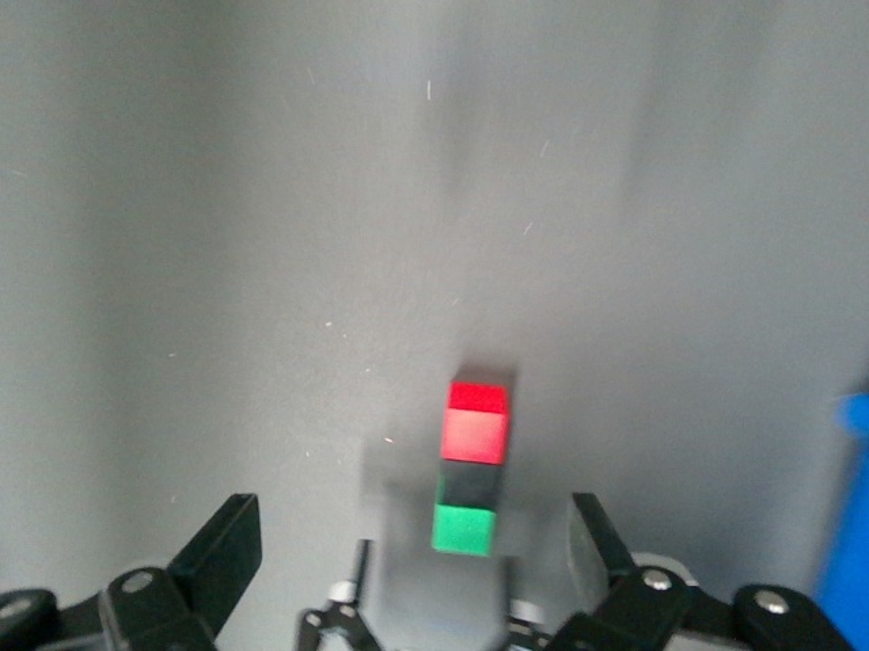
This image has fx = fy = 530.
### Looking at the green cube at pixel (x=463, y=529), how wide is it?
3.6 centimetres

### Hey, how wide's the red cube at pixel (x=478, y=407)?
3.5 centimetres

